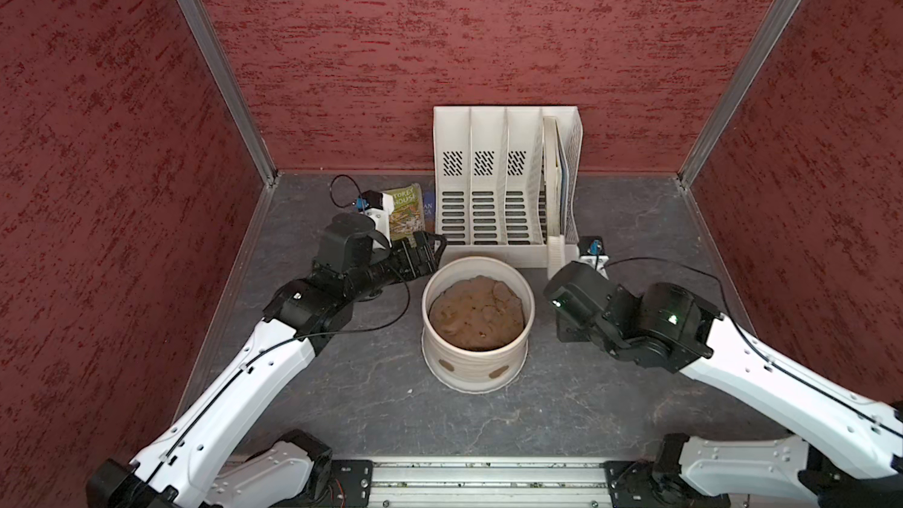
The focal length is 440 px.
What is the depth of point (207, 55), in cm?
96.1
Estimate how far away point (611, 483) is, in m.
0.755
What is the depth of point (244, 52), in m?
0.990
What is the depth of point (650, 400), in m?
0.853
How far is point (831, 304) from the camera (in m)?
0.795
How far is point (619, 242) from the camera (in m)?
1.101
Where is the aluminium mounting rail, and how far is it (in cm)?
(413, 489), 76.2 cm
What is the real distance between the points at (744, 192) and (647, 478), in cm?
67.4
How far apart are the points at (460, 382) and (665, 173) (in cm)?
84.7
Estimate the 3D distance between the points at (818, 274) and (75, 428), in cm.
126.7
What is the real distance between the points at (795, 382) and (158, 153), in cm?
100.5
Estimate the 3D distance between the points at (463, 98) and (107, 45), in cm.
68.9
